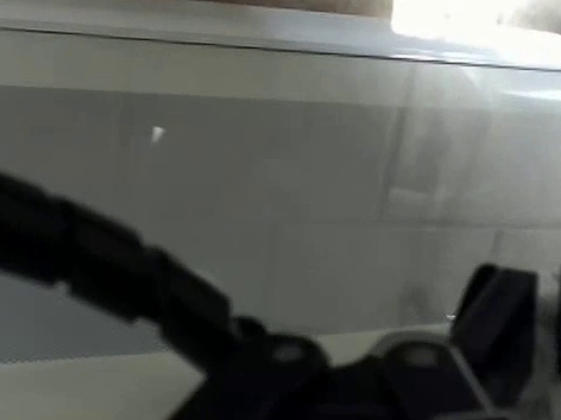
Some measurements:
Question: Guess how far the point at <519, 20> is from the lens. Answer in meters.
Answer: 0.975 meters

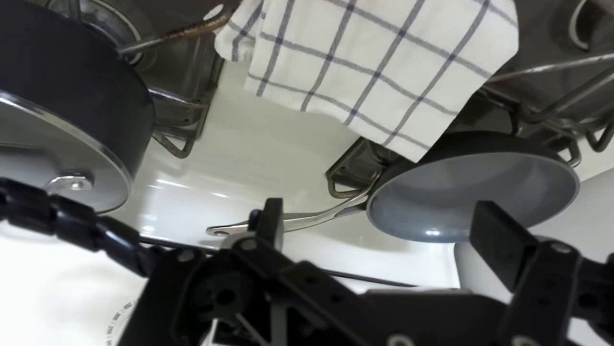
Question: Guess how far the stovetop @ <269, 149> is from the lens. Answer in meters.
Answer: 0.440 meters

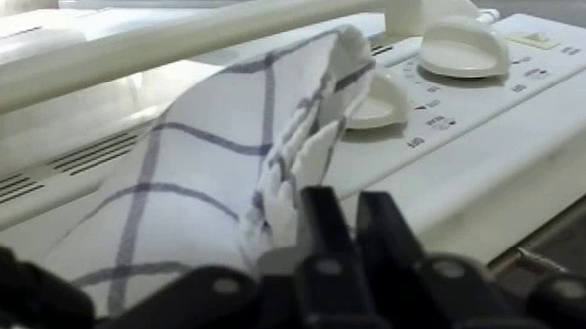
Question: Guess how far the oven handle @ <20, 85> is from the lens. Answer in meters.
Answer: 0.296 meters

